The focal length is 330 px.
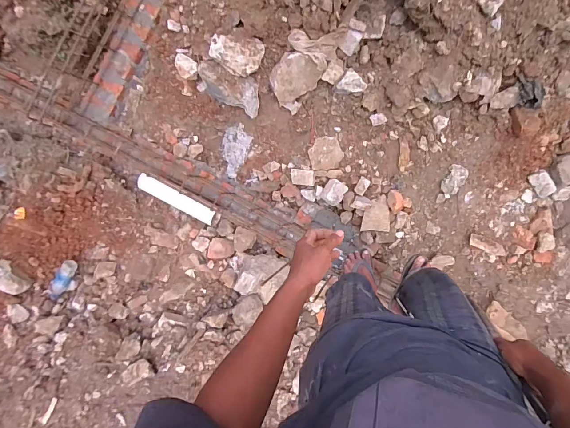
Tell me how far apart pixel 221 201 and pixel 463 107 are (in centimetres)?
105.4

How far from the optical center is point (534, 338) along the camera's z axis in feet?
4.343

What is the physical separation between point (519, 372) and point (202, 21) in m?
1.393

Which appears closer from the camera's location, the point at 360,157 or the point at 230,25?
the point at 230,25

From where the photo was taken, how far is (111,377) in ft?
4.108

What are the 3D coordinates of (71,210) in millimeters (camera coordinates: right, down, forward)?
(-883, -14, 1472)

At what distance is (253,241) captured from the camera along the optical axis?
60.22 inches

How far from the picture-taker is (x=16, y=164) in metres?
1.490

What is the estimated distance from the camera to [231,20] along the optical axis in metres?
1.178

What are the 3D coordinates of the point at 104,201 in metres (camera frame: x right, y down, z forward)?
(-0.770, -0.054, 1.511)

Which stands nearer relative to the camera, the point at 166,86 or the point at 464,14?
the point at 464,14

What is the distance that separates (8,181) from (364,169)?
147.4 cm

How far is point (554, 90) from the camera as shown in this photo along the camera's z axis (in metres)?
1.069

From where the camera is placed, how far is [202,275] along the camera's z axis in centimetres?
149.9

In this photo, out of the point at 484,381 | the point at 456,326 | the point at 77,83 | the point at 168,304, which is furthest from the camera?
the point at 77,83

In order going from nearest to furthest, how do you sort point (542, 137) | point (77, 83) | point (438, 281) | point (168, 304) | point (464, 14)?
point (438, 281) → point (464, 14) → point (542, 137) → point (168, 304) → point (77, 83)

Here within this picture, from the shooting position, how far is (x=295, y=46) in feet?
3.957

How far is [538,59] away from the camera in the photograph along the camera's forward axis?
102.7cm

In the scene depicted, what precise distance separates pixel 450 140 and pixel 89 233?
5.008 ft

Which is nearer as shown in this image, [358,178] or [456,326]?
[456,326]

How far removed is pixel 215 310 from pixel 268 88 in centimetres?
94.4

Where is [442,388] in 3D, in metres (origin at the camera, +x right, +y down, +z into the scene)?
(0.177, 0.195, 0.361)

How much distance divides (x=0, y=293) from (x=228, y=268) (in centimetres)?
86.0
